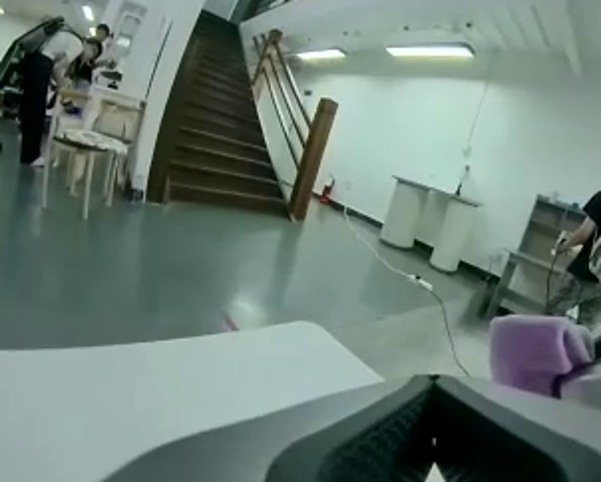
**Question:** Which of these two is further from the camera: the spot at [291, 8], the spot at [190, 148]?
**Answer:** spot at [291, 8]

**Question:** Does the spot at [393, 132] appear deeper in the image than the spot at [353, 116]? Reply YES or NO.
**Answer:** NO

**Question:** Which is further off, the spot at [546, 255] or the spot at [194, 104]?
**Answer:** spot at [194, 104]

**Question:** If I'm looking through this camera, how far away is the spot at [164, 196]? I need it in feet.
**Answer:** 8.5

